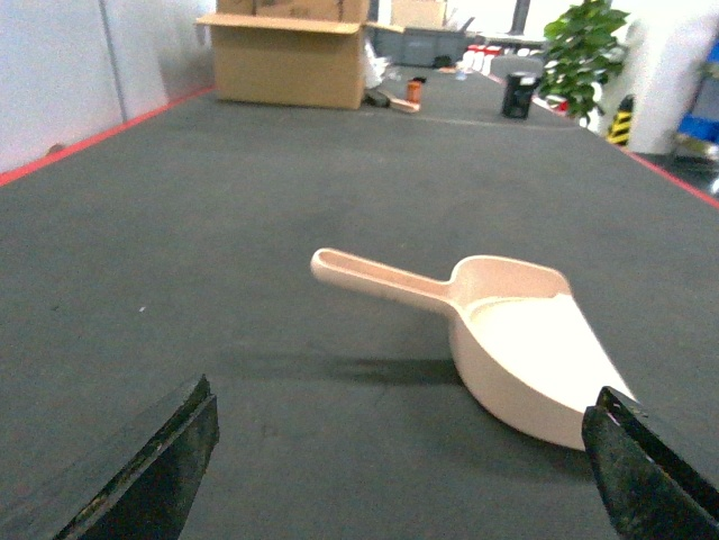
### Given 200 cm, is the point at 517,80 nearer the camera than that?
Yes.

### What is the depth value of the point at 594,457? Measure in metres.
Roughly 0.099 m.

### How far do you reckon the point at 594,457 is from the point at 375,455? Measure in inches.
Roughly 10.3 in.

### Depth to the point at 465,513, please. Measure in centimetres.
Roughly 30.5 cm.

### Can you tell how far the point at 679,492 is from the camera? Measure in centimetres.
Roughly 7.3 cm.

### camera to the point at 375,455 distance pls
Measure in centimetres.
Roughly 33.9 cm.

